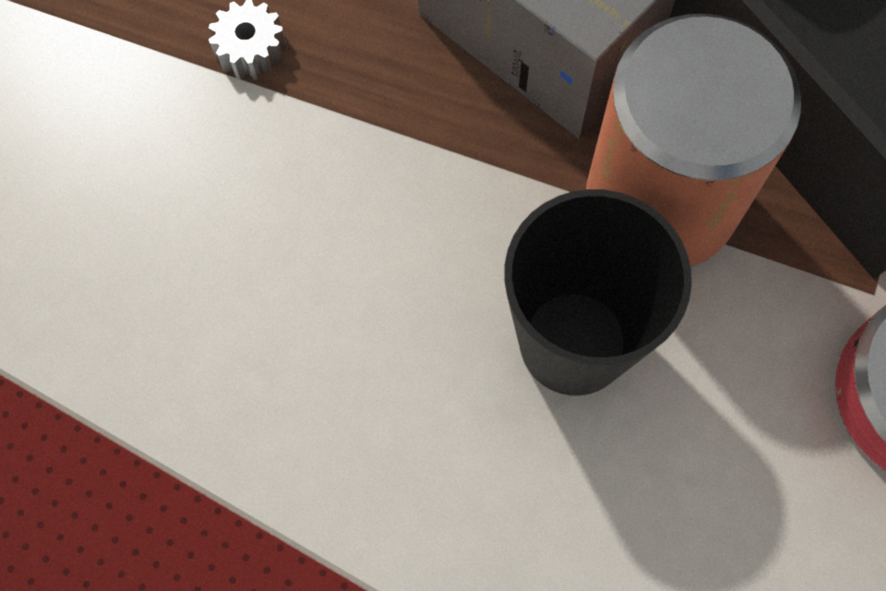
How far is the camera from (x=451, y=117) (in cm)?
55.5

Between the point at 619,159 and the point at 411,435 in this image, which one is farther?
the point at 411,435

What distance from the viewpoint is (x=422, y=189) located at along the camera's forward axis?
0.543 meters

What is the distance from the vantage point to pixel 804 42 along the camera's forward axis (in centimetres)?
56.3

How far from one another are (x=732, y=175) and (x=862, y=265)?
0.449 ft

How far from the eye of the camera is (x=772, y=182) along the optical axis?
21.30 inches

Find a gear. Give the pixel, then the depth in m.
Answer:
[247,40], 0.552 m

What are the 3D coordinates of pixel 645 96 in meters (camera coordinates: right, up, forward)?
(0.079, 0.078, 0.434)

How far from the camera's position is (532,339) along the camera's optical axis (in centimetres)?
42.5

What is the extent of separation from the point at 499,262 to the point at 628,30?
123 millimetres

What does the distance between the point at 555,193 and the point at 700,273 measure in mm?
80

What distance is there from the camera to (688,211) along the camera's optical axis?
456mm

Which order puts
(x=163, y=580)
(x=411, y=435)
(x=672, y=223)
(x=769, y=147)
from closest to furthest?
(x=769, y=147) → (x=672, y=223) → (x=411, y=435) → (x=163, y=580)

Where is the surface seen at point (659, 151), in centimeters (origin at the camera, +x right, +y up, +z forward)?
(8.3, 5.5, 42.7)

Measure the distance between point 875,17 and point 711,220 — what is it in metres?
0.185

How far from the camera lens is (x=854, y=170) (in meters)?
0.487

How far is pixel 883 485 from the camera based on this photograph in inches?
19.42
